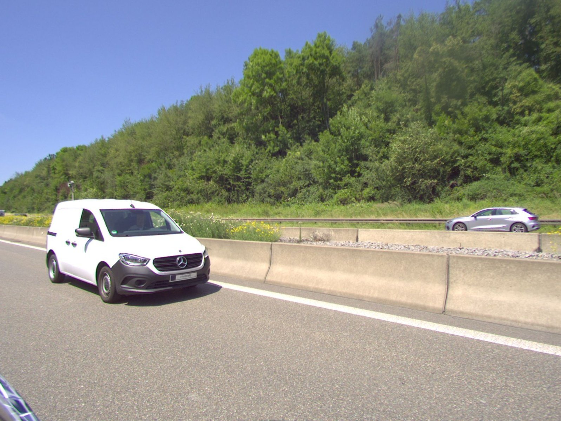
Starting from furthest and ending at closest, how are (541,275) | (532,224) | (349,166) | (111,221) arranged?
1. (349,166)
2. (532,224)
3. (111,221)
4. (541,275)

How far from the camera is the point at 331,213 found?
110 feet

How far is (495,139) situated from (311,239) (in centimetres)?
2731

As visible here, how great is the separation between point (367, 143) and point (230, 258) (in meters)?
32.8

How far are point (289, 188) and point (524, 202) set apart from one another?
22.8 m

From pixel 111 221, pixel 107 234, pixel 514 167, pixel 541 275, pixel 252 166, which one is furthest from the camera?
pixel 252 166

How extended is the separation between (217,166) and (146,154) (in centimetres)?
3451

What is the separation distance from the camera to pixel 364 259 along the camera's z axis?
6009 millimetres

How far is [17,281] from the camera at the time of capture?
787 cm

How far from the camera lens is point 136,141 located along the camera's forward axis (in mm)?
78595

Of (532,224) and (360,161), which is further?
(360,161)

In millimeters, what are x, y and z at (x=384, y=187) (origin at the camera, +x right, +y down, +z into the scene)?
(10164, -2189, 34397)

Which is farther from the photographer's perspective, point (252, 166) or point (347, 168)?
point (252, 166)

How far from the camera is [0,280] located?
26.5 feet

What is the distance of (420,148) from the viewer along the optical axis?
30.1m

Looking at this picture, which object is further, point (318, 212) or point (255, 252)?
point (318, 212)

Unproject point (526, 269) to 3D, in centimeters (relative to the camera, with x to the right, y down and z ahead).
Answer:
(317, 74, 455)

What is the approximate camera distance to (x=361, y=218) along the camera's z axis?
30.4 metres

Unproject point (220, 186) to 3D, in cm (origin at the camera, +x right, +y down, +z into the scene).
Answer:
(-884, -342, 5113)

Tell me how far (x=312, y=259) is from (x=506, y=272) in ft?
10.1

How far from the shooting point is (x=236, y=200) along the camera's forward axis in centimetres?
4930

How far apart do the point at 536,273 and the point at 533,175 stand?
28446 mm

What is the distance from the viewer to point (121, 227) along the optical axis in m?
8.82
